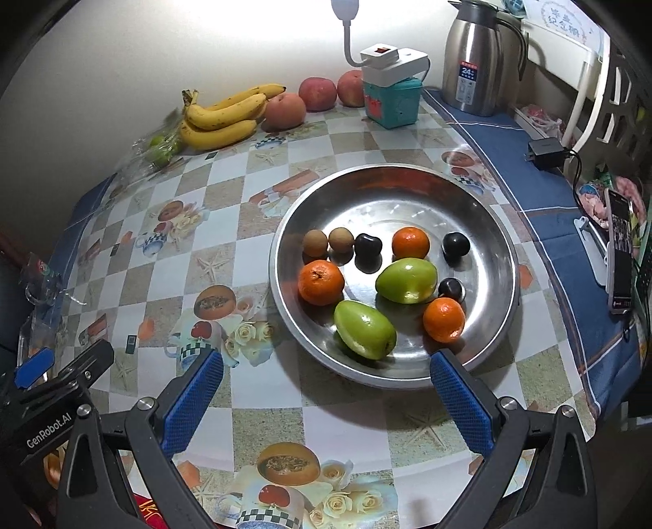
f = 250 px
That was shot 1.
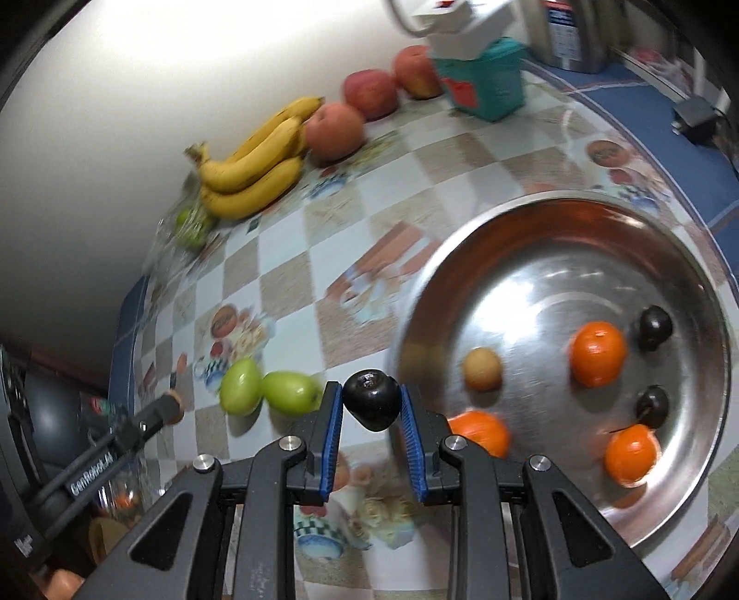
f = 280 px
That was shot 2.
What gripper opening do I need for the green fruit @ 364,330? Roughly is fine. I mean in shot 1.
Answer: I'd put it at 0.04 metres.
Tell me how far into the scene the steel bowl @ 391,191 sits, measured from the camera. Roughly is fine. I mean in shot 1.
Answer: The steel bowl @ 391,191 sits about 0.27 metres away.
